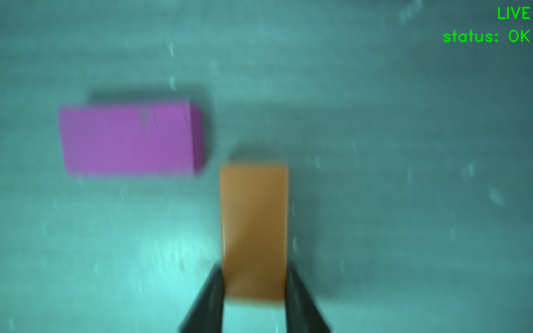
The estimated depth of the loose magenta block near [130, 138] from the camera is 0.079 meters.
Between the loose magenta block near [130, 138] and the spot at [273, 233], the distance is 0.071 meters.
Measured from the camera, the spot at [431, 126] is 0.084 meters away.
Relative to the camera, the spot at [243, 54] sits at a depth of 0.085 meters.
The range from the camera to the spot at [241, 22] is 0.084 meters.
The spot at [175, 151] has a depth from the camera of 0.078 meters.
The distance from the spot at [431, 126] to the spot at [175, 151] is 0.113 meters.
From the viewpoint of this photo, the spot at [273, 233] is 0.079 meters away.
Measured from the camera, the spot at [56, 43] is 0.091 meters away.
